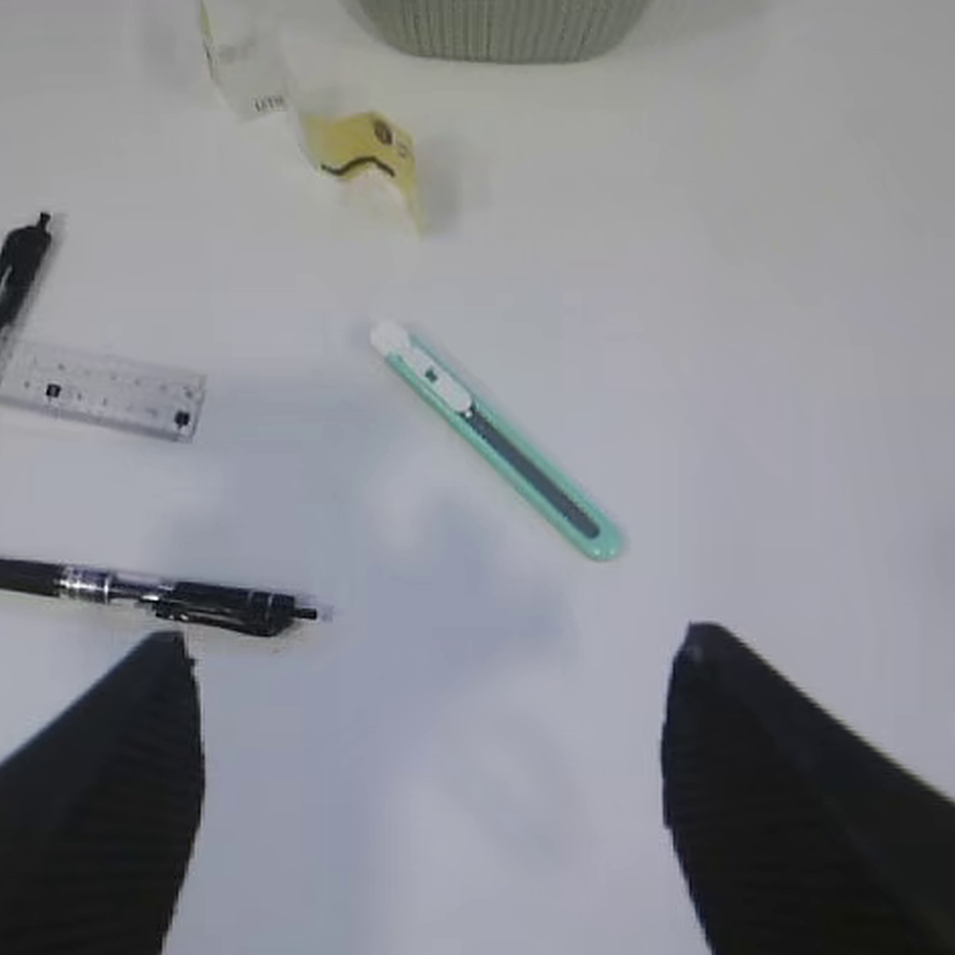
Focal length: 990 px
fingers to the pen at (23, 252) forward along the approach axis (centimetres) = 31
lateral gap from the gripper to the mint-green utility knife at (546, 487) (centimetres; use signs: + is right) = 5
the pen at (23, 252) left-right relation to gripper = left
the mint-green utility knife at (546, 487) approach depth from the fingertips (centimetres) = 23
